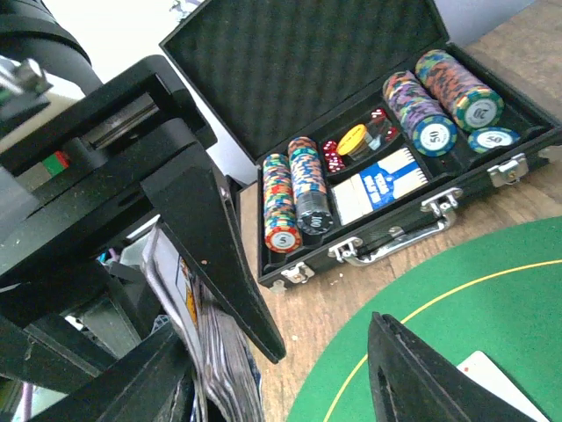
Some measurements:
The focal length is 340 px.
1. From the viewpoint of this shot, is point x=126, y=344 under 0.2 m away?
yep
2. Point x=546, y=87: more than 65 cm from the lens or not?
nope
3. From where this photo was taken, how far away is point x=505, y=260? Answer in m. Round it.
0.27 m
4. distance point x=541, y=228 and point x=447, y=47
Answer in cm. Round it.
24 cm
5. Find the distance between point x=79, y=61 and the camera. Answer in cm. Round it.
12 cm
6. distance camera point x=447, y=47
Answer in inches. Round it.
16 in
